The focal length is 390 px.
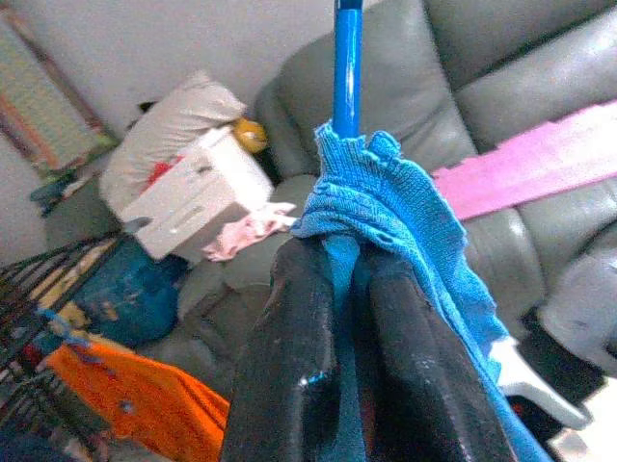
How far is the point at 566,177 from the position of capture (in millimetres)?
915

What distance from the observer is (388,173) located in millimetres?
95

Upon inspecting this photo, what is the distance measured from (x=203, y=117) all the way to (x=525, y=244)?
3.351 ft

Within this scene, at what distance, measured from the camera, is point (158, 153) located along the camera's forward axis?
1.281 metres

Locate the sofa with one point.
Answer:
(501, 96)

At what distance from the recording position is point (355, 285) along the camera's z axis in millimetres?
82

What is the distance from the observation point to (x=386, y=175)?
95mm

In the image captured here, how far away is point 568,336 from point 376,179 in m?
0.222

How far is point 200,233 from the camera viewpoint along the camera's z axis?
1162 mm

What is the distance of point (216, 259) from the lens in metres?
1.102

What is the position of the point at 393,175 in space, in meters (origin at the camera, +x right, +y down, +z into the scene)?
(0.020, -0.014, 0.096)

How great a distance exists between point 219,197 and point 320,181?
1.058 metres

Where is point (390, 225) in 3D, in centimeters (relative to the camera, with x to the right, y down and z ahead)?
(1.8, -0.1, 8.8)

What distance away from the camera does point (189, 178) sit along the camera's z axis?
1.115m

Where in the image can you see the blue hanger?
(348, 68)

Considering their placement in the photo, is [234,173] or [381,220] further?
[234,173]

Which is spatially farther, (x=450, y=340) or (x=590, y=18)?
(x=590, y=18)

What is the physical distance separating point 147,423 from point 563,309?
0.723 meters

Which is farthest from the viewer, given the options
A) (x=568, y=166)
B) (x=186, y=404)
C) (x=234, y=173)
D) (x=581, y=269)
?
(x=234, y=173)
